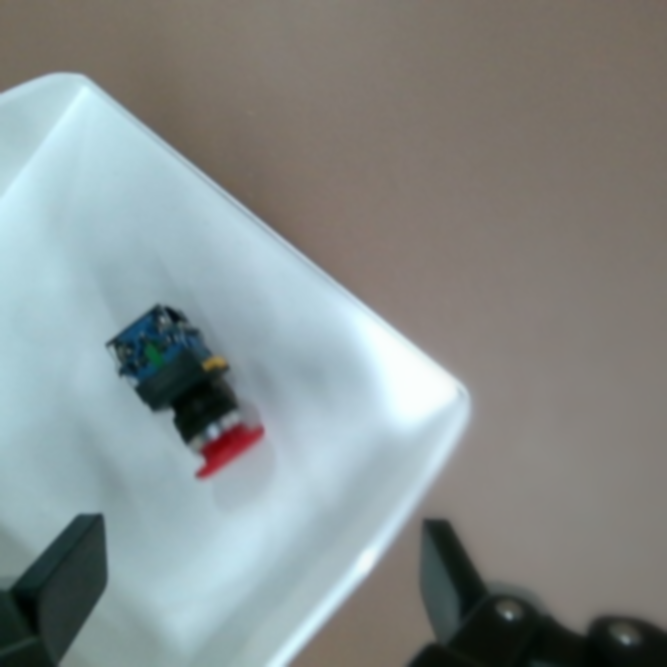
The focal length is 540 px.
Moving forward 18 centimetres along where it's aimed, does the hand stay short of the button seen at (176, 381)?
No.
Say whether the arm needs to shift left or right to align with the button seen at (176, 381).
left
